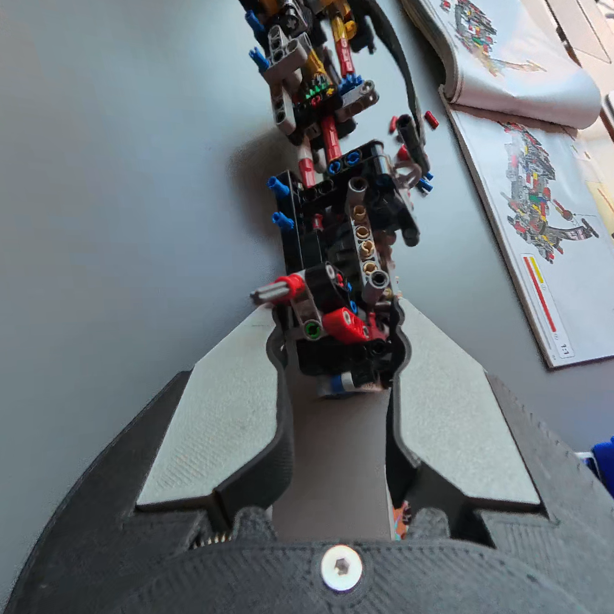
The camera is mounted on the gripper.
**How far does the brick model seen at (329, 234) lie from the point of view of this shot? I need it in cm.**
14.4 cm.

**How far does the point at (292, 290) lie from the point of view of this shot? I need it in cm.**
11.5 cm.

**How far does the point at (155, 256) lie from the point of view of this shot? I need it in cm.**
18.4 cm.

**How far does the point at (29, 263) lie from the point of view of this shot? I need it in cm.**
16.7 cm.

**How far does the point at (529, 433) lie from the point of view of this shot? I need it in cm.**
7.0 cm.

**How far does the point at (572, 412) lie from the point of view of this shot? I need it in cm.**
21.7 cm.

